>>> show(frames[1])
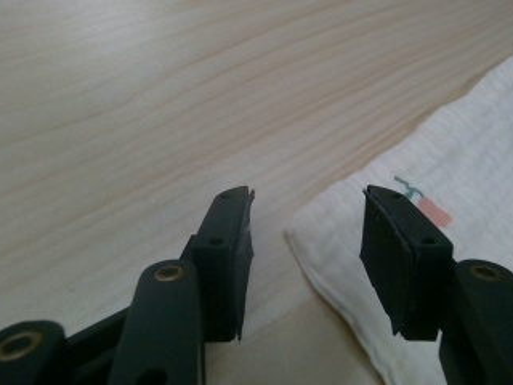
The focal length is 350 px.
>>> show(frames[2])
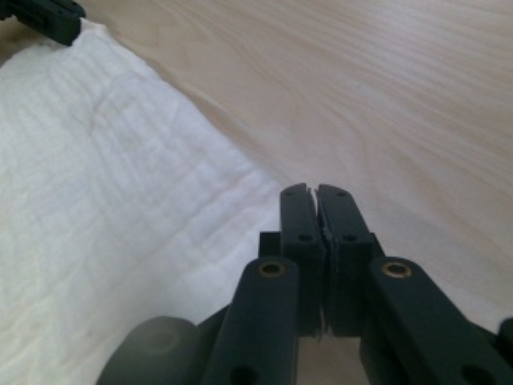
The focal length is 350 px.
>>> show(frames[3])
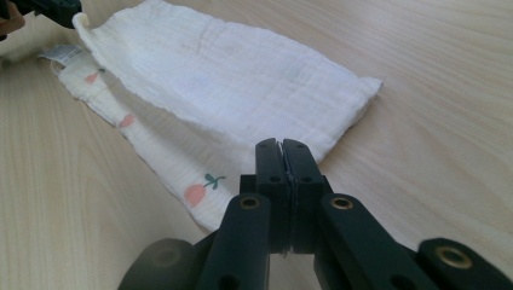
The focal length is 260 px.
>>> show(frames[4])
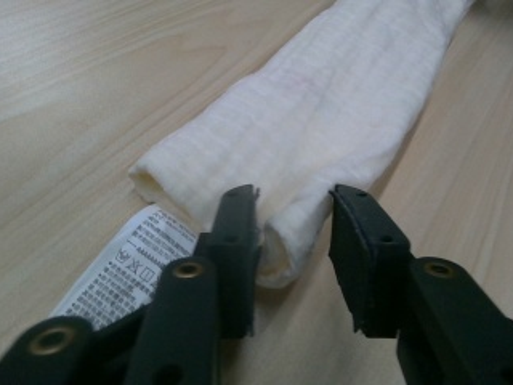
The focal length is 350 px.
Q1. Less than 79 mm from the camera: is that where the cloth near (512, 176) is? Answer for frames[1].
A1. No

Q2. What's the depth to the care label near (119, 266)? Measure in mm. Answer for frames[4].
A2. Its depth is about 114 mm.

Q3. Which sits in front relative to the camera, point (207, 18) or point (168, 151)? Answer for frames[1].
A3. Should be point (168, 151).

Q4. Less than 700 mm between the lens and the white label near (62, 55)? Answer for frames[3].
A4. Yes

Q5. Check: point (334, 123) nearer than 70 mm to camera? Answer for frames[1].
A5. No

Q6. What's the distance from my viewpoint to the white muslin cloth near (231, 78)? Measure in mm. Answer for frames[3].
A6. The camera is 202 mm from the white muslin cloth near (231, 78).

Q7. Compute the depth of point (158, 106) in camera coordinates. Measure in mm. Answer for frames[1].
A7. Close to 143 mm.

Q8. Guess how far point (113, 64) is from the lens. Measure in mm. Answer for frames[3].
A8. About 245 mm from the camera.

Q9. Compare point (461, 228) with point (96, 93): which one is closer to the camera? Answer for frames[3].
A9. point (461, 228)

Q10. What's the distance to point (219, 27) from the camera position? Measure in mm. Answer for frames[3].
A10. It's about 236 mm away.

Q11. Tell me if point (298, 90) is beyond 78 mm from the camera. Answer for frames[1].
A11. Yes

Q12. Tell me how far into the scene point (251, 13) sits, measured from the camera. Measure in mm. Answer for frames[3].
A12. The camera is 268 mm from point (251, 13).

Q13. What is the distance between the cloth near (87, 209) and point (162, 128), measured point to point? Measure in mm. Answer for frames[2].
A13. I'd say 52 mm.

